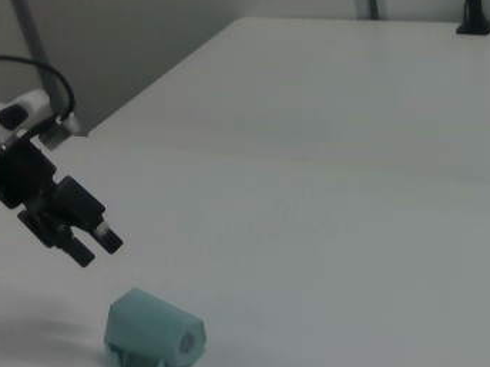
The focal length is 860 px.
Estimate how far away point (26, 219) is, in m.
1.099
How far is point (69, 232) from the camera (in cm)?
111.1
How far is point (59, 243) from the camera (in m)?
1.101
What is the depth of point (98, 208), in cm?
101.9
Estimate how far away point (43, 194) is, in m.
1.024
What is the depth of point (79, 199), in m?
1.010
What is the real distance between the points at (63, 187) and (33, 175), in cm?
4.4
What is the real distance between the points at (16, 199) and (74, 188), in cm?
7.3
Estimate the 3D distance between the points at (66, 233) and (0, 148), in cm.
15.6
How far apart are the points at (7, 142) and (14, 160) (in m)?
0.021
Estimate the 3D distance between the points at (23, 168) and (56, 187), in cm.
4.9
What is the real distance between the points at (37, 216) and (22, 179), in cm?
6.1
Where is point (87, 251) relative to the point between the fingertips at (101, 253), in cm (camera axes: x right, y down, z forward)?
-2.8, -0.2, 3.5
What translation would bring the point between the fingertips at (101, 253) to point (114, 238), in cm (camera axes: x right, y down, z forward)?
2.8, -2.1, -4.5
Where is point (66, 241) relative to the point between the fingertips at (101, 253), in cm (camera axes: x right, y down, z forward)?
-5.2, -1.6, 2.2
